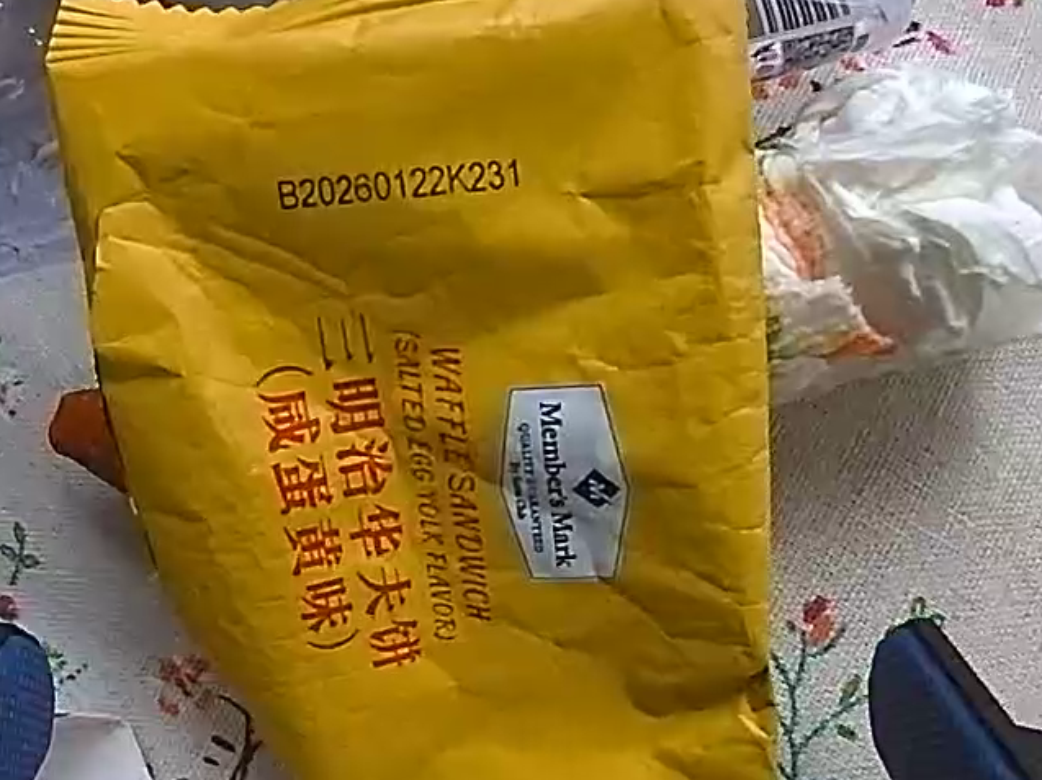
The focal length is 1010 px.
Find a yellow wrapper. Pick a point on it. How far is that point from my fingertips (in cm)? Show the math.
Where the fingertips would meet: pixel (476, 638), depth: about 12.9 cm
Yellow wrapper: pixel (416, 229), depth: about 10.1 cm
Forward = object depth - fingertip depth = 10.1 - 12.9 = -2.8 cm
Right of the fingertips: about -0.6 cm
Down from the fingertips: about -5.0 cm
Distance = sqrt(forward^2 + right^2 + down^2) = sqrt((-2.8)^2 + (-0.6)^2 + (-5.0)^2) = 5.8 cm
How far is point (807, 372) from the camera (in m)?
0.11
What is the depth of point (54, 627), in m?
0.15
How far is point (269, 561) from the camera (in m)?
0.11
